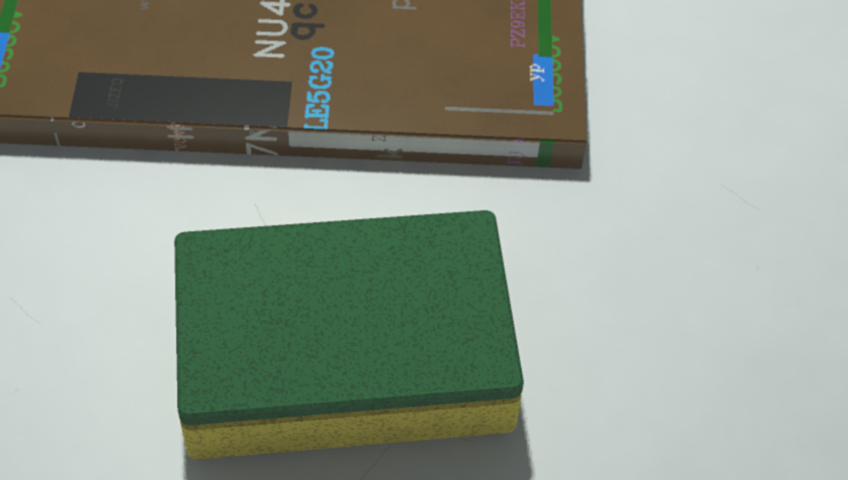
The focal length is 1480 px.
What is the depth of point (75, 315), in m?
0.445
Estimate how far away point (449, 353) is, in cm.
41.0
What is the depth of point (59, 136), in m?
0.477
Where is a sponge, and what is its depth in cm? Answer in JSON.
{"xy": [344, 334], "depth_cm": 41.2}
